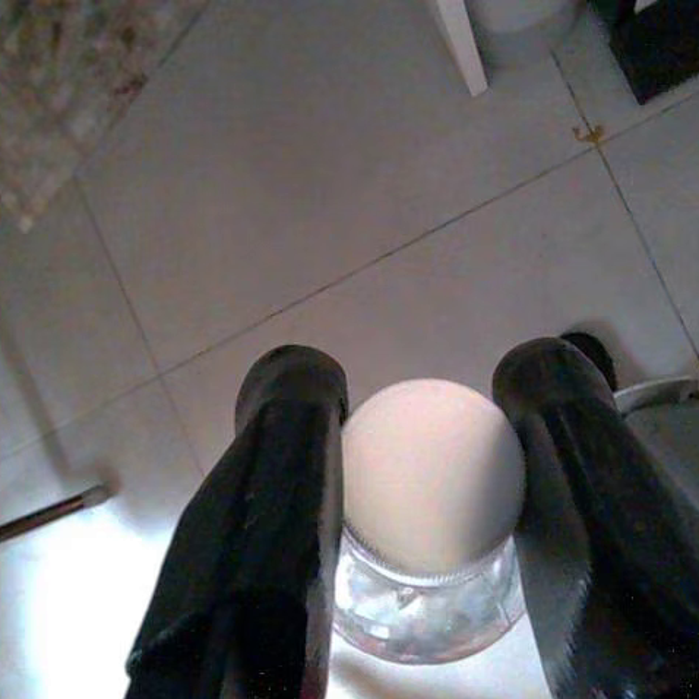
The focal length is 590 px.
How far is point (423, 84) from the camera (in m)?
0.610
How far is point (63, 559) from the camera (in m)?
0.826
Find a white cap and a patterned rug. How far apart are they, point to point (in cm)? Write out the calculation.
White cap: at (432, 452), depth ≈ 8.1 cm
Patterned rug: at (29, 79), depth ≈ 77.1 cm
Offset in the image plane ≈ 58.9 cm
Depth offset = 77.1 - 8.1 = 69.0 cm
Straight-line distance = √(offset in the image plane² + depth offset²) = √(58.9² + 69.0²) = 90.7 cm
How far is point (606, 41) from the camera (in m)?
0.556
